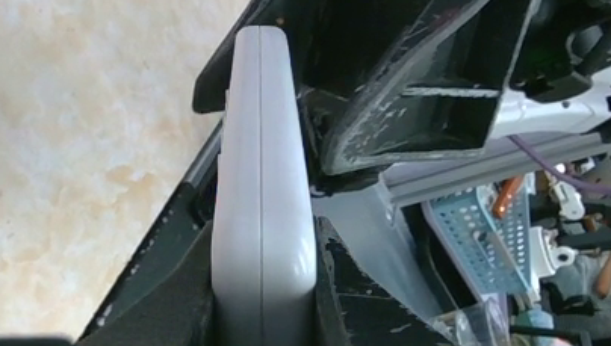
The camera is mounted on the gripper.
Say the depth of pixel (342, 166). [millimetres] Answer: approx. 196 mm
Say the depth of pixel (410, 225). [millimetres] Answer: approx. 970 mm
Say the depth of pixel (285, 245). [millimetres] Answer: approx. 101 mm
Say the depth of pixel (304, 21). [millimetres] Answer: approx. 248 mm
